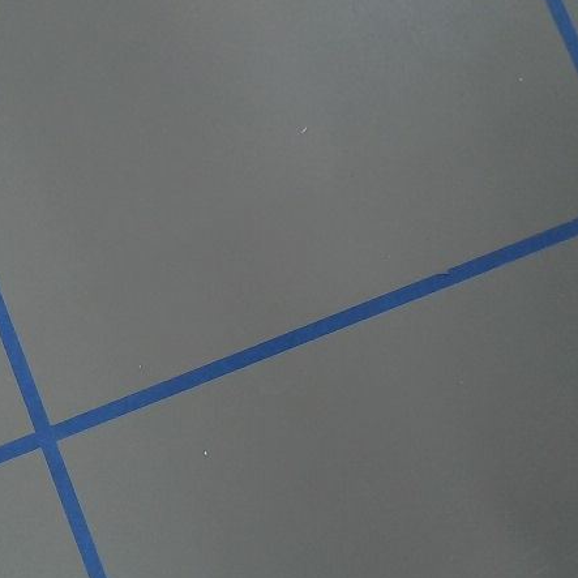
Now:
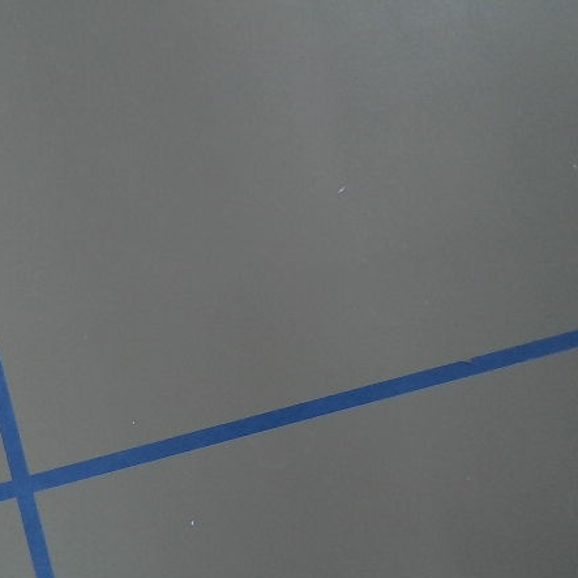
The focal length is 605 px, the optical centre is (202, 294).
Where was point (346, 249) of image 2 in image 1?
[316, 184]
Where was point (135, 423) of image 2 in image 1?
[141, 367]
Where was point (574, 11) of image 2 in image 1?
out of view
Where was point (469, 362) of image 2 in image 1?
[445, 273]
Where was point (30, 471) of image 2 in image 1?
[51, 422]
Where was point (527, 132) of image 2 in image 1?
[471, 54]
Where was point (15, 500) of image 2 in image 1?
[39, 450]
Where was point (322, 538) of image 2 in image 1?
[329, 454]
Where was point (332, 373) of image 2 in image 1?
[317, 299]
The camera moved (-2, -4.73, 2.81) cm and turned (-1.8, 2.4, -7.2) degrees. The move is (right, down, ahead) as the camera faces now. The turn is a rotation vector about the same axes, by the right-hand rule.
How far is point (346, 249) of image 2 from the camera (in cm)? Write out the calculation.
Same point in image 1: (316, 184)
Lens distortion: small
With the camera's turn undone = (316, 184) rotated by (1.8, -2.4, 7.2) degrees = (305, 179)
Shift in y = 179 − 249 = -70 px
Pixels from centre = 179 − 294 = -115 px
Depth = (focal length × move down − pixels from centre × move ahead) ÷ shift = (605 × (-4.73) − (-115) × 2.81) ÷ (-70) = (-2861.65 − (-323.15)) ÷ (-70) = -2538.5 ÷ (-70) = 36.3 cm
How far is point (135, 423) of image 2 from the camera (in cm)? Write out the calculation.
Same point in image 1: (141, 367)
Lens distortion: small
With the camera's turn undone = (141, 367) rotated by (1.8, -2.4, 7.2) degrees = (108, 338)
Shift in y = 338 − 423 = -85 px
Pixels from centre = 338 − 294 = 44 px
Depth = (focal length × move down − pixels from centre × move ahead) ÷ shift = (605 × (-4.73) − 44 × 2.81) ÷ (-85) = (-2861.65 − 123.64) ÷ (-85) = -2985.29 ÷ (-85) = 35.1 cm
